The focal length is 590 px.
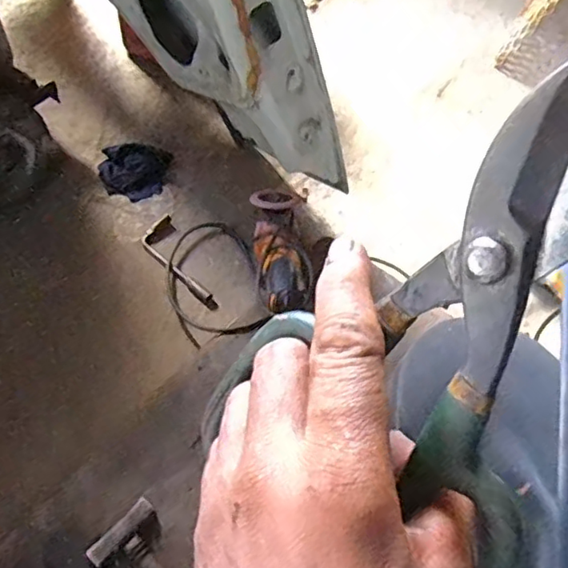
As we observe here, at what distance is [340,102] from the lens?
120.6 cm

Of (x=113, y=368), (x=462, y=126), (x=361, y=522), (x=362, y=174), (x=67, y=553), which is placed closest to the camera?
(x=361, y=522)

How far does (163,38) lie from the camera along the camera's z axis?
3.225 feet

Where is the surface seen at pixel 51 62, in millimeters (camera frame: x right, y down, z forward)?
(-511, -487, 1305)

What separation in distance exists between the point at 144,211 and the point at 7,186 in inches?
8.69

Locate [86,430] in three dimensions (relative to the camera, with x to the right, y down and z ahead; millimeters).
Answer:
(-258, 191, 777)

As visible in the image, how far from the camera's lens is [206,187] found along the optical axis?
108.0cm

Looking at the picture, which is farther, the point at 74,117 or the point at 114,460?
the point at 74,117

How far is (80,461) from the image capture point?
0.74m

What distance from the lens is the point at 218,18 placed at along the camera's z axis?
75.0 cm

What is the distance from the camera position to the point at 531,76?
137.0 centimetres

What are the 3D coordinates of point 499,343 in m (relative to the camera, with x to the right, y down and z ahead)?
(0.061, 0.017, 0.168)

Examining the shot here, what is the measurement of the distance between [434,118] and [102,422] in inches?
36.32

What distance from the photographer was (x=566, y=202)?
0.16m

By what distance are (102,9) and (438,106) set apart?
2.576ft

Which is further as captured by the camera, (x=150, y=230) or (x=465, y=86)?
(x=465, y=86)

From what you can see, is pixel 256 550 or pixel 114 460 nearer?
pixel 256 550

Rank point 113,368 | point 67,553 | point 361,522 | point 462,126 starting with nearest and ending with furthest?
point 361,522
point 67,553
point 113,368
point 462,126

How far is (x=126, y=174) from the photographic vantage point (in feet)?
3.52

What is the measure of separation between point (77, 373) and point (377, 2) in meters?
1.24

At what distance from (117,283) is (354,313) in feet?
2.69

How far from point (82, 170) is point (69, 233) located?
4.95 inches

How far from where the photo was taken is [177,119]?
3.868ft
